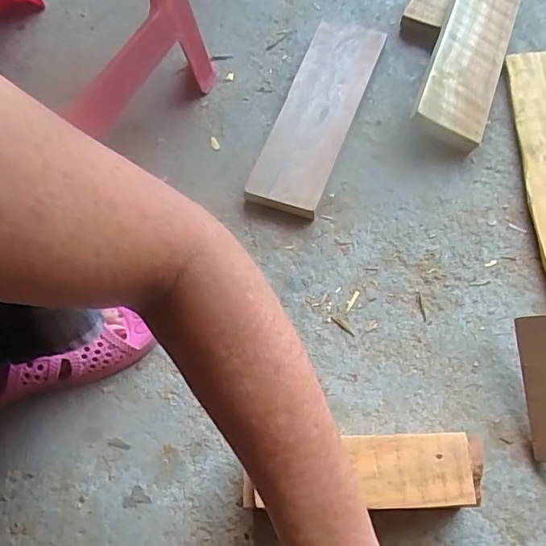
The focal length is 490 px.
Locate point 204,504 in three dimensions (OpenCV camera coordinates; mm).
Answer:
(-60, 201, 430)

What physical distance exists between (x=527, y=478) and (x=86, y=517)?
0.38 metres

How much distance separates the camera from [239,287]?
0.791 ft

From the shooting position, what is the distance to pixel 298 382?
252 mm

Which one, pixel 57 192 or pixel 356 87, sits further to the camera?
pixel 356 87

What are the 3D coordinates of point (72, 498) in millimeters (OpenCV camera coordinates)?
(-177, 200, 439)

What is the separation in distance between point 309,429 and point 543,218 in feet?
1.31

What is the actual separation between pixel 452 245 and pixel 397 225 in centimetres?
6.1

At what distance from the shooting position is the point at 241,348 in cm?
23.9

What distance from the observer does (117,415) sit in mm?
468

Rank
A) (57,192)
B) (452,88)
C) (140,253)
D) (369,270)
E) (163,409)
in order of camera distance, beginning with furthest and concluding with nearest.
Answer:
1. (452,88)
2. (369,270)
3. (163,409)
4. (140,253)
5. (57,192)

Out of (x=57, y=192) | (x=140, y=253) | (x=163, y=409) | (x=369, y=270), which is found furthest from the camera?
(x=369, y=270)

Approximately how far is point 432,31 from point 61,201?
610 millimetres

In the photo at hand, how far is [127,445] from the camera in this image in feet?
1.49

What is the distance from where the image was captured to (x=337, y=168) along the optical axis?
0.57 metres

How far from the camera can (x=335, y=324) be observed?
49.0cm

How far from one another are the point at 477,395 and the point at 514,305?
0.333 feet

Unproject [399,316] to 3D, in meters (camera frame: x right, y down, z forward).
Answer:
(0.126, 0.043, 0.492)

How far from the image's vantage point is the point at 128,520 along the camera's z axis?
42.8 cm

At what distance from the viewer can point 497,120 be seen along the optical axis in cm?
57.8

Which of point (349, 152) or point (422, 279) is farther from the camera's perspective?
point (349, 152)

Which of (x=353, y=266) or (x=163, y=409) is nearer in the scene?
(x=163, y=409)
